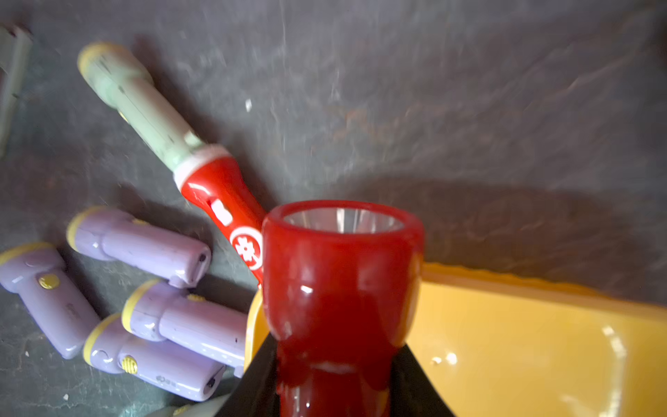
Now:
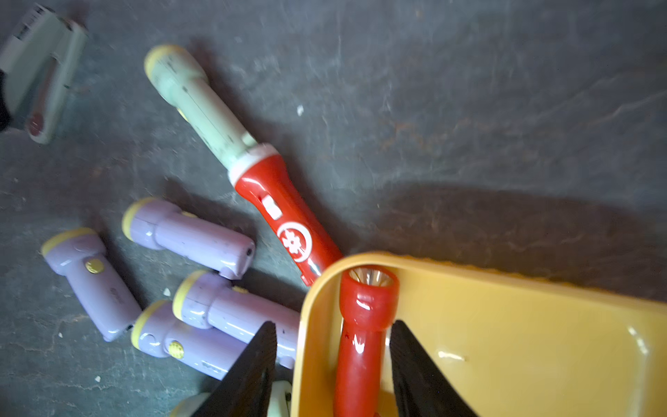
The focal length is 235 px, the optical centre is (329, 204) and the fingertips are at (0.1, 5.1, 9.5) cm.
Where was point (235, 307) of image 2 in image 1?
[186, 317]
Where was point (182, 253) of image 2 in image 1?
[132, 263]
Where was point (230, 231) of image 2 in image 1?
[183, 237]
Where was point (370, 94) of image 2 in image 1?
[318, 83]
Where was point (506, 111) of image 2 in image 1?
[458, 92]
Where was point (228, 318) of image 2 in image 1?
[180, 329]
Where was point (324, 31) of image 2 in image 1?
[268, 18]
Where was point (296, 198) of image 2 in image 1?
[248, 200]
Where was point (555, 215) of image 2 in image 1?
[513, 201]
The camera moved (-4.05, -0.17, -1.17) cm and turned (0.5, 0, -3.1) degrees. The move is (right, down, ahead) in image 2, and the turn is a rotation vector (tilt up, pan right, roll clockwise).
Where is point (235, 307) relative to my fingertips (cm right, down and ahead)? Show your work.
Same point in image 1: (186, 317)
Lens distortion: small
Without the rotation = (186, 317) rotated by (-0.5, 0, 3.1) degrees = (179, 312)
Parallax in x = 179 - 235 = -56 px
Pixels from centre = 179 - 329 = -150 px
Depth = (focal length * move right - pixels from centre * move ahead) / parallax = (235 * (-4.05) - (-150) * (-1.17)) / (-56) = (-951.75 - 175.5) / (-56) = -1127.25 / (-56) = 20.1 cm
Right of the camera ≈ -8.2 cm
Down from the camera ≈ 8.3 cm
From the fingertips = (right, down, depth) - fingertips = (-8.2, 8.3, 20.1) - (0.1, 5.1, 9.5) = (-8.3, 3.2, 10.6) cm
Is that point where the fingertips would close? no
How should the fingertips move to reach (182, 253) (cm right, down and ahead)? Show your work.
Same point in image 1: (132, 263)
Lens distortion: small
Without the rotation = (132, 263) rotated by (-0.5, 0, 3.1) degrees = (129, 254)
Parallax in x = 129 - 182 = -53 px
Pixels from centre = 129 - 329 = -200 px
Depth = (focal length * move right - pixels from centre * move ahead) / parallax = (235 * (-4.05) - (-200) * (-1.17)) / (-53) = (-951.75 - 234) / (-53) = -1185.75 / (-53) = 22.4 cm
Right of the camera ≈ -14.0 cm
Down from the camera ≈ 4.4 cm
From the fingertips = (right, down, depth) - fingertips = (-14.0, 4.4, 22.4) - (0.1, 5.1, 9.5) = (-14.1, -0.7, 12.9) cm
Is that point where the fingertips would close? no
